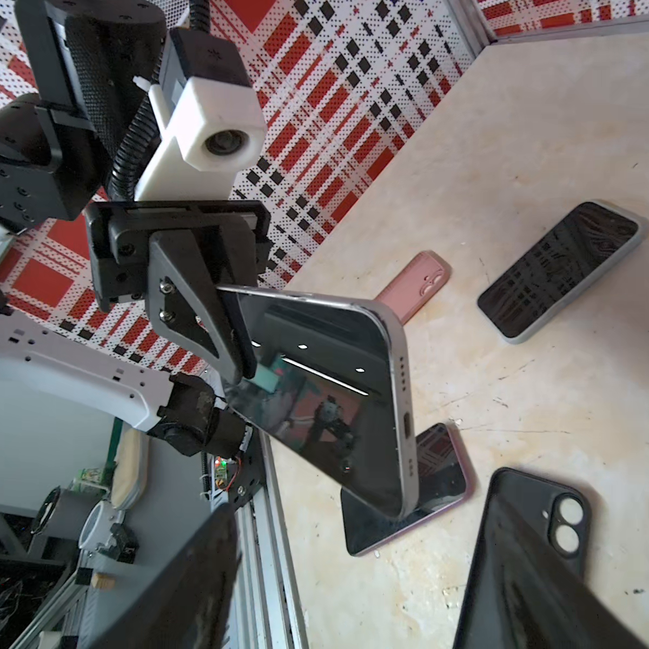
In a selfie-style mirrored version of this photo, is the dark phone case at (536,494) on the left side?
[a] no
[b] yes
b
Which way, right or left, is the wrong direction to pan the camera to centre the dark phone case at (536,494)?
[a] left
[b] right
a
